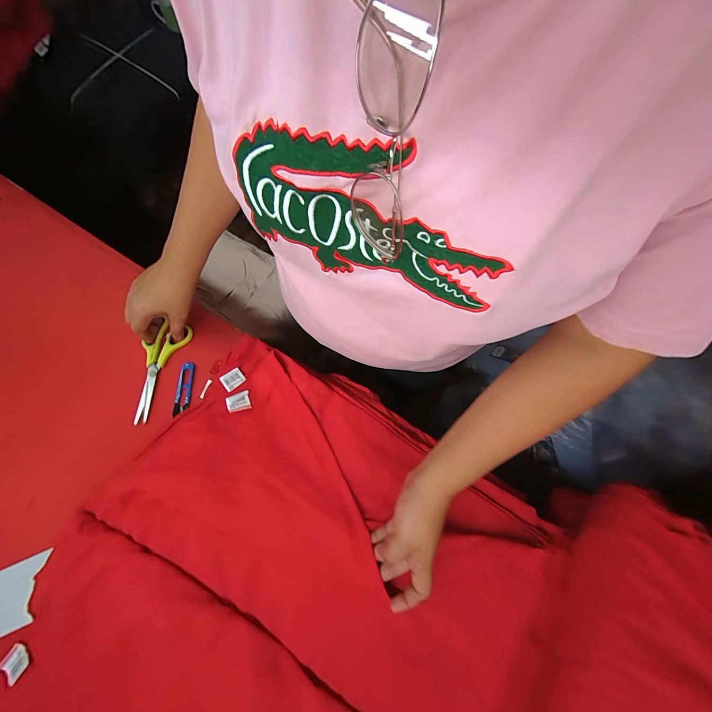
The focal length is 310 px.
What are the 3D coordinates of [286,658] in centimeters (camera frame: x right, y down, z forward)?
(-8.5, 37.1, 37.4)

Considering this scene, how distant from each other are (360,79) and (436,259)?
10.1 cm

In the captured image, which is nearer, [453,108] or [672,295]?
[453,108]

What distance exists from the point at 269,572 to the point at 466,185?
47.4 centimetres

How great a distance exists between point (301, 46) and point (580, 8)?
4.72 inches

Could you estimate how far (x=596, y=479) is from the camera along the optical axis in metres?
0.770

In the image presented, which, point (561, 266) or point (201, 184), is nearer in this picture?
point (561, 266)

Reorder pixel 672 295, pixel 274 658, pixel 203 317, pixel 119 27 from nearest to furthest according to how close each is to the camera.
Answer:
pixel 672 295, pixel 274 658, pixel 203 317, pixel 119 27

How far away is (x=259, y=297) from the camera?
2.603ft

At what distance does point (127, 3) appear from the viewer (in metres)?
1.091

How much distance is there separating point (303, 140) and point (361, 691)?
1.861 feet

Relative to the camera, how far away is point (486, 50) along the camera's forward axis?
129 millimetres

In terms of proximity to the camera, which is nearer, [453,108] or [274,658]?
[453,108]

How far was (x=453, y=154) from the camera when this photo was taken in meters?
0.160

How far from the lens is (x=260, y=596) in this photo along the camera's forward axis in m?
0.397

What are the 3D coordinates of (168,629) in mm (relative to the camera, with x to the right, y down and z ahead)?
(-225, 328, 367)

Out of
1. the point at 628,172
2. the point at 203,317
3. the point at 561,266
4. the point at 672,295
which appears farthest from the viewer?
the point at 203,317

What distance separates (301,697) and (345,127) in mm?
560

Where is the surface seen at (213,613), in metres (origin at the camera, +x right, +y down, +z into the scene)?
(-0.176, 0.318, 0.377)

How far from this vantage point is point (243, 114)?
195 millimetres

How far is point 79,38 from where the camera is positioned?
3.340 ft

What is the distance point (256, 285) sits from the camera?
798 millimetres

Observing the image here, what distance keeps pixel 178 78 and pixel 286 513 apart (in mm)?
1629
